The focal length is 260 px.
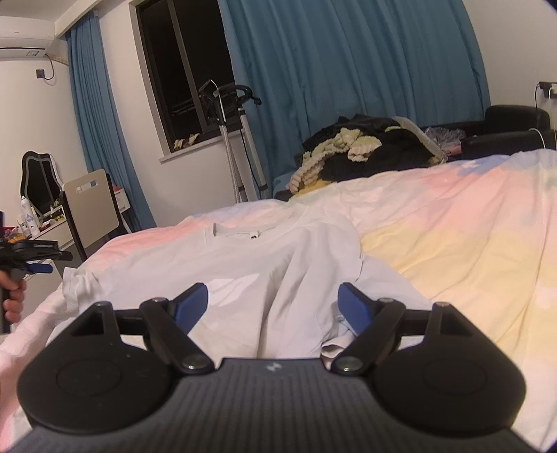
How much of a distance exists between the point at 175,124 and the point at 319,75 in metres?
1.081

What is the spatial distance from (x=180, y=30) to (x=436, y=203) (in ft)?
6.371

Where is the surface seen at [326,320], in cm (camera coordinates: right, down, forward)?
(5.1, 8.9, 23.2)

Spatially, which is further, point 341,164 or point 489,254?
point 341,164

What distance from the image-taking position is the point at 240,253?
41.2cm

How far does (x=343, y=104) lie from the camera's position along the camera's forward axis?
4.529 ft

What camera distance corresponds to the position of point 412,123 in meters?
1.026

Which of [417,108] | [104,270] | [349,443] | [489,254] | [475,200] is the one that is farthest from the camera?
[417,108]

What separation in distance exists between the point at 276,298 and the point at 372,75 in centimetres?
150.4

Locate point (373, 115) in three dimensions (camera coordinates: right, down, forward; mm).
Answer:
(604, -662, 1368)

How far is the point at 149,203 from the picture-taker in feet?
6.072

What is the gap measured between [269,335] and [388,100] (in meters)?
1.522

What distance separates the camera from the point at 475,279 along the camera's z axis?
8.13 inches

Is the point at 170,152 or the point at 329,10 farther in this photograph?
the point at 170,152

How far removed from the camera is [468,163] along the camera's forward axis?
18.88 inches

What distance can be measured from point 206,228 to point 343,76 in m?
1.309

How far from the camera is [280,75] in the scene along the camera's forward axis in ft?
4.424

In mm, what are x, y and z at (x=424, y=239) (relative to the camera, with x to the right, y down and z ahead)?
(204, 18, 307)

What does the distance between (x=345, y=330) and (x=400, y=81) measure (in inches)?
61.45

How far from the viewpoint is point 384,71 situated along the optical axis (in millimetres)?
1228

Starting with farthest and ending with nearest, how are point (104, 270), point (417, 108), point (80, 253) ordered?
point (417, 108), point (80, 253), point (104, 270)

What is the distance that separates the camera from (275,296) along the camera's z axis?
0.284m

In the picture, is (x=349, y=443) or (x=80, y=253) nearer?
(x=349, y=443)
